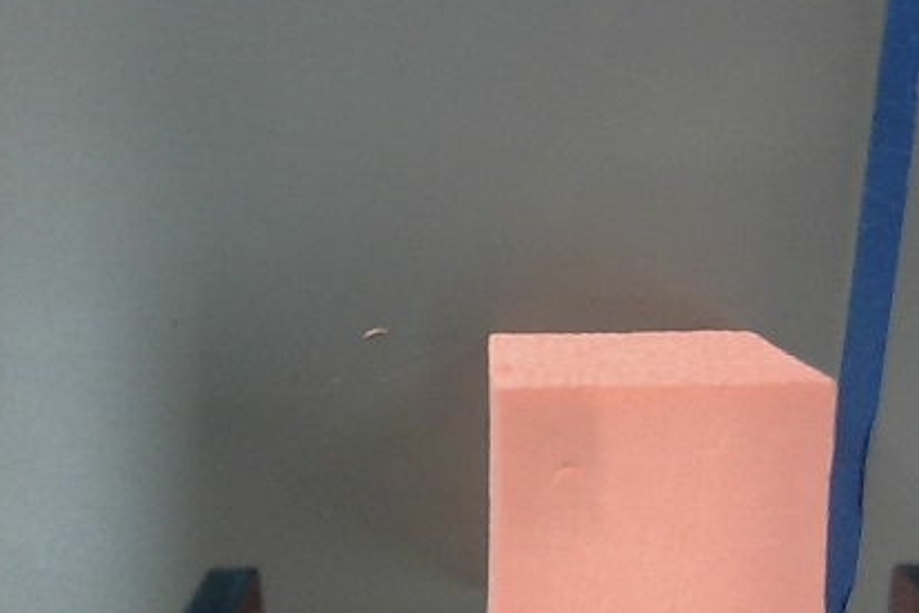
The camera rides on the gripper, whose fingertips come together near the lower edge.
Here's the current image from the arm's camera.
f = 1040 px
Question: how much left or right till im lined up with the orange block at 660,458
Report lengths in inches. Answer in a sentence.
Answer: The left-right offset of the orange block at 660,458 with respect to the end effector is 0.6 in to the right.

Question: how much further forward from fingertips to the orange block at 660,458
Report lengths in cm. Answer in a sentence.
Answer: The approach depth from the fingertips to the orange block at 660,458 is about 2.4 cm.

